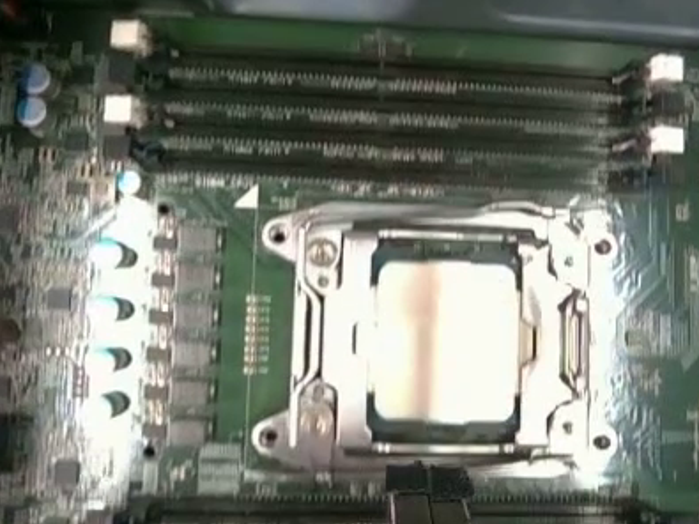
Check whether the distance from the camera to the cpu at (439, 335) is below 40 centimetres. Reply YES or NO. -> YES
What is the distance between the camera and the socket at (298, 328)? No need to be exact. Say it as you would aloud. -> Twenty centimetres
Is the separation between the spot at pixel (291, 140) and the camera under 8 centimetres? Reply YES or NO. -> NO
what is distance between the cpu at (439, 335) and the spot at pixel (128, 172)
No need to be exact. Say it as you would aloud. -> Ten centimetres
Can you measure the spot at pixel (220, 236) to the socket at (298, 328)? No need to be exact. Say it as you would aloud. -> Three centimetres
